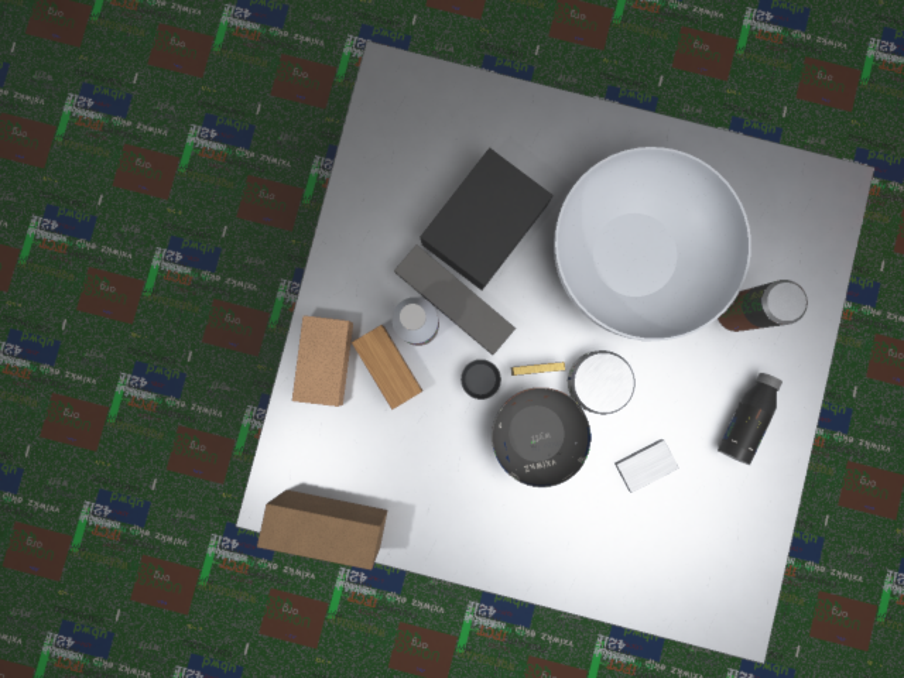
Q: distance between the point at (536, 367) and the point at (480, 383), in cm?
7.9 centimetres

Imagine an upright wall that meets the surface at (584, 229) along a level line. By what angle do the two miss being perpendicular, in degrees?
30 deg

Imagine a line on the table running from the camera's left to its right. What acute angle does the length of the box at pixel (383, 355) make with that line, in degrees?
59 deg

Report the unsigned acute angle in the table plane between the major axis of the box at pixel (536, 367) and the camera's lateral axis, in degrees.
6 deg

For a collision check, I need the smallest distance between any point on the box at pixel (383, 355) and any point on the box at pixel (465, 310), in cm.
6.5 centimetres

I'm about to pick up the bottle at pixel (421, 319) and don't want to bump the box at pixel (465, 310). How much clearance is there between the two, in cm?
0.6 centimetres

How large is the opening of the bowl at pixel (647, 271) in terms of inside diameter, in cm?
23.9 centimetres

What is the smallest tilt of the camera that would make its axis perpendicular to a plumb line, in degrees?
87 deg

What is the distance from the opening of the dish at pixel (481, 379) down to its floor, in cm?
1.5 centimetres

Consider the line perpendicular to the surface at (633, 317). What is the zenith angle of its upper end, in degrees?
34 deg

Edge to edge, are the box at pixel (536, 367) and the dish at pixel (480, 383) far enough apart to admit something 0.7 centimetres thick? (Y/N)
Y

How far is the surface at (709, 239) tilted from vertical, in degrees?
51 deg

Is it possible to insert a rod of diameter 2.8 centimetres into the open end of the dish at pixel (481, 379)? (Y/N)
Y

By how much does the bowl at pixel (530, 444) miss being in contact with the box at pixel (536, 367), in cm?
2.2 centimetres

